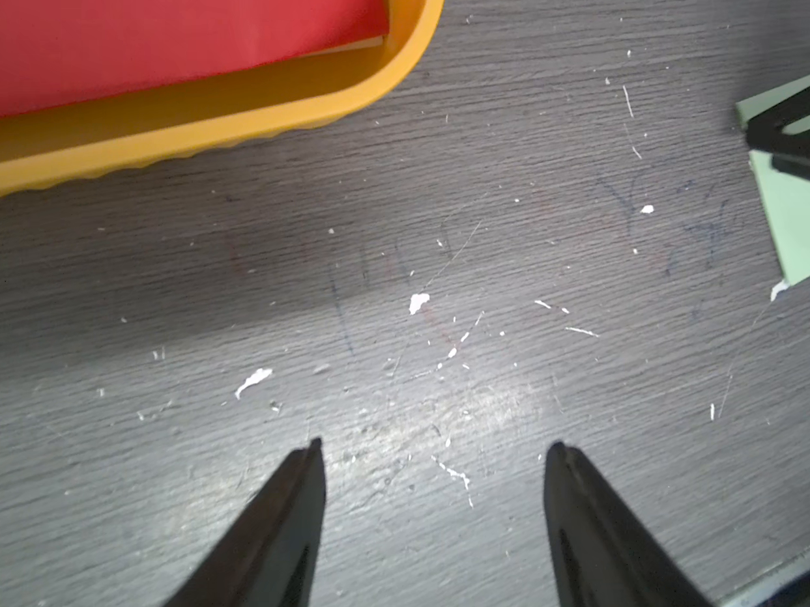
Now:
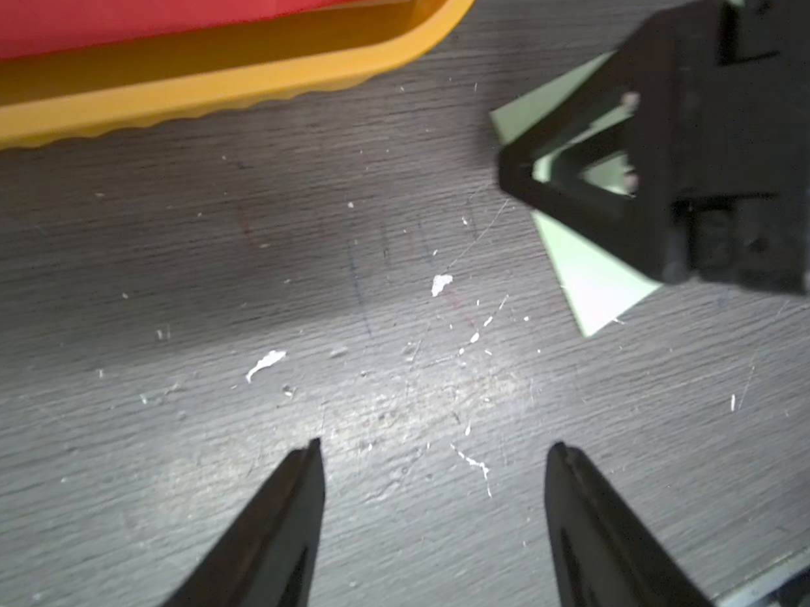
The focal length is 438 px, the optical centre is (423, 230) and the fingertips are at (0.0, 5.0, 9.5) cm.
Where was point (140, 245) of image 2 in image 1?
[138, 273]
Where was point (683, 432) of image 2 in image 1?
[663, 442]
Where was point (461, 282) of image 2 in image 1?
[437, 300]
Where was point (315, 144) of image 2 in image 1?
[297, 177]
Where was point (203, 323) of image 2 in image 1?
[195, 344]
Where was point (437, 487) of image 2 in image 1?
[419, 498]
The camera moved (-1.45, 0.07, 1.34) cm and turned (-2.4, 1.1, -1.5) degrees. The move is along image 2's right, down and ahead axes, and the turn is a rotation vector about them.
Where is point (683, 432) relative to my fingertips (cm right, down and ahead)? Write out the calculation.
Match in image 1: (663, 442)
Lens distortion: small
Corrected for the turn = (663, 442) rotated by (2.4, -1.1, 1.5) degrees = (643, 424)
Disparity in x = 643 − 683 = -40 px
Pixels from centre = 643 − 423 = 220 px
Depth = (focal length × move right − pixels from centre × move ahead) ÷ disparity = (438 × (-1.45) − 220 × 1.34) ÷ (-40) = (-635.1 − 294.8) ÷ (-40) = -929.9 ÷ (-40) = 23.2 cm
Right of the camera ≈ 13.7 cm
Down from the camera ≈ 10.1 cm
Offset = (right, down, depth) − fingertips = (13.7, 10.1, 23.2) − (0.0, 5.0, 9.5) = (13.7, 5.1, 13.7) cm
If I closed now, would that point be between the fingertips? no
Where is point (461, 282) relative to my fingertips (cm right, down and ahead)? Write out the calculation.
Match in image 1: (437, 300)
Lens distortion: small
Corrected for the turn = (437, 300) rotated by (2.4, -1.1, 1.5) degrees = (427, 282)
Disparity in x = 427 − 461 = -34 px
Pixels from centre = 427 − 423 = 4 px
Depth = (focal length × move right − pixels from centre × move ahead) ÷ disparity = (438 × (-1.45) − 4 × 1.34) ÷ (-34) = (-635.1 − 5.36) ÷ (-34) = -640.46 ÷ (-34) = 18.8 cm
Right of the camera = (x − centre x) × depth ÷ focal length = (461 − 423) × 18.8 ÷ 438 = 1.6 cm
Down from the camera = (y − centre y) × depth ÷ focal length = (282 − 230) × 18.8 ÷ 438 = 2.2 cm
Offset = (right, down, depth) − fingertips = (1.6, 2.2, 18.8) − (0.0, 5.0, 9.5) = (1.6, -2.8, 9.3) cm
If I closed now, would that point be between the fingertips? no
